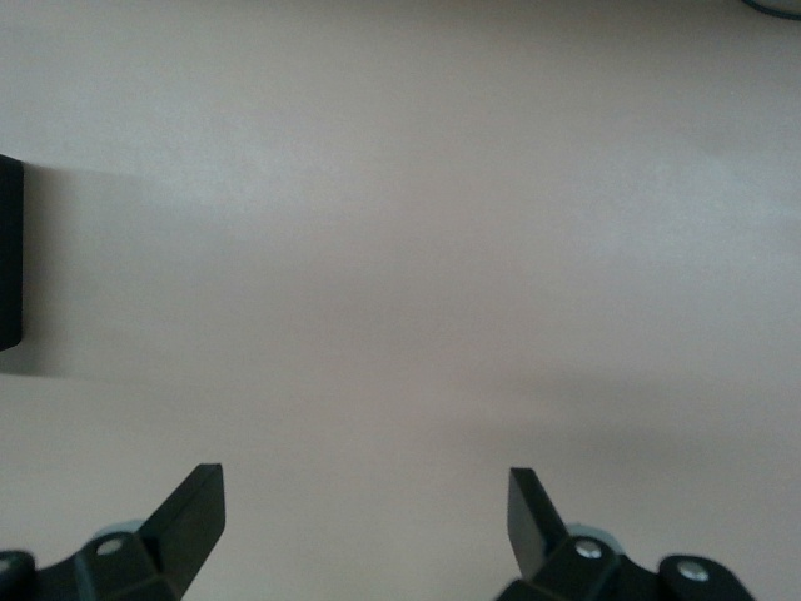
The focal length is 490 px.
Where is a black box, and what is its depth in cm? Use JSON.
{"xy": [9, 168], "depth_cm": 54.6}
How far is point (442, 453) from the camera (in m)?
0.606
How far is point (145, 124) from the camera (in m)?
0.566
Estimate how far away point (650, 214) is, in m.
0.574
